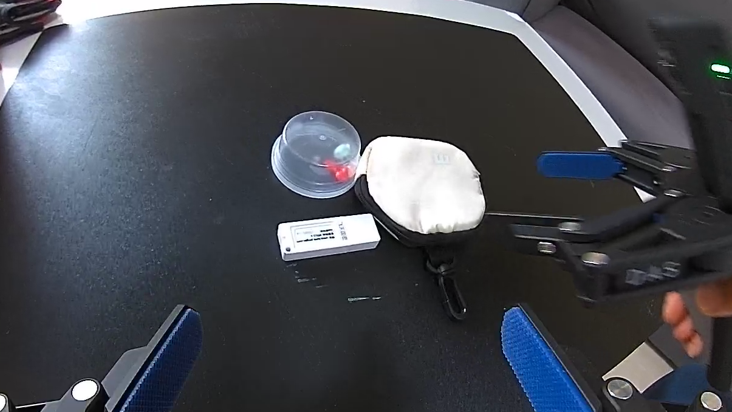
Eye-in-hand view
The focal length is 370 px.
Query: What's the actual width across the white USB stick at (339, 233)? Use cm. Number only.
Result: 2.1
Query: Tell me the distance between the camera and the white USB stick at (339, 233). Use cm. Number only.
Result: 21.1
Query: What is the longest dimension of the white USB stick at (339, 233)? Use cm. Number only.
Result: 5.7
